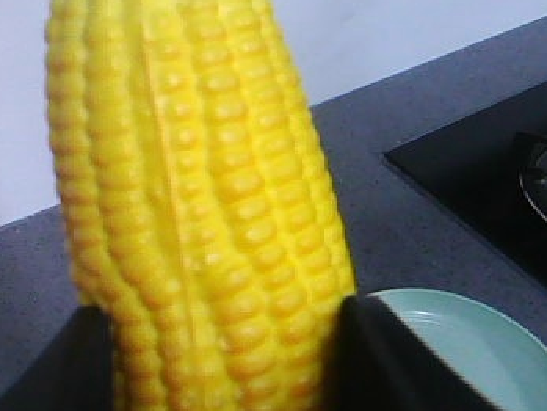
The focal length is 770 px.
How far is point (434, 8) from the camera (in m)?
0.827
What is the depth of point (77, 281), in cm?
11.4
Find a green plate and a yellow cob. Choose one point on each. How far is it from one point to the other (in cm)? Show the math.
Green plate: at (488, 349), depth ≈ 57.4 cm
Yellow cob: at (202, 221), depth ≈ 10.6 cm
Gap in the image plane ≈ 24.0 cm
Depth gap = 57.4 − 10.6 = 46.8 cm
Total distance = √(gap in the image plane² + depth gap²) = √(24.0² + 46.8²) = 52.6 cm
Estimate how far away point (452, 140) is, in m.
0.763
